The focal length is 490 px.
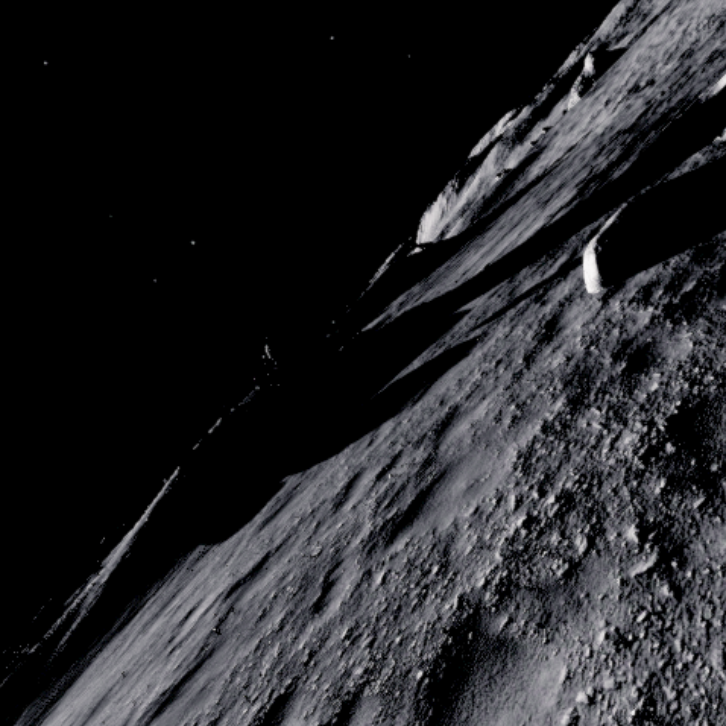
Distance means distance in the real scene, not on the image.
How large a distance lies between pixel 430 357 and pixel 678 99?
16279 mm

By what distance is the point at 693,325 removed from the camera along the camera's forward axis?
414 centimetres

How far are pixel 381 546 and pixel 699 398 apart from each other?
350 centimetres

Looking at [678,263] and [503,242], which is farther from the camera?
[503,242]

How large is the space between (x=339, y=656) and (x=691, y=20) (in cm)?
5865

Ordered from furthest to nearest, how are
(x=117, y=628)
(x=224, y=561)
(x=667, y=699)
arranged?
(x=117, y=628) > (x=224, y=561) > (x=667, y=699)

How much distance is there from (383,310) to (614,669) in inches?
1821

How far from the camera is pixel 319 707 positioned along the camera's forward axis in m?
3.97

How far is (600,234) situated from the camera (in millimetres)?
6605

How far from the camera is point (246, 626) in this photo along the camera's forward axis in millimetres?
6662

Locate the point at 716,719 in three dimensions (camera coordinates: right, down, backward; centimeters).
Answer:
(137, 137, -186)

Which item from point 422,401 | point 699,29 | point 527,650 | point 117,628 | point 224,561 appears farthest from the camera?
point 699,29

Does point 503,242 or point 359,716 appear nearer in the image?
point 359,716

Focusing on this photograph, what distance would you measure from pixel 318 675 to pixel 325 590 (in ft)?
4.30

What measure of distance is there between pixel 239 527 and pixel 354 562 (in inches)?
307

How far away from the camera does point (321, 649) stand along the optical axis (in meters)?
4.67

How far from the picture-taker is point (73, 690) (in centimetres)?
1295

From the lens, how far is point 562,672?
2523 mm

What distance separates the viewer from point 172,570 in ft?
48.6

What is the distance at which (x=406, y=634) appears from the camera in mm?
3831

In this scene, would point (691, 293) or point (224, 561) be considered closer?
point (691, 293)

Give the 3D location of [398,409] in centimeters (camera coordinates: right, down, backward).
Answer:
(78, 92, -999)

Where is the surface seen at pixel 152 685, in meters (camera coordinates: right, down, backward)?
(-3.08, 4.77, -7.71)
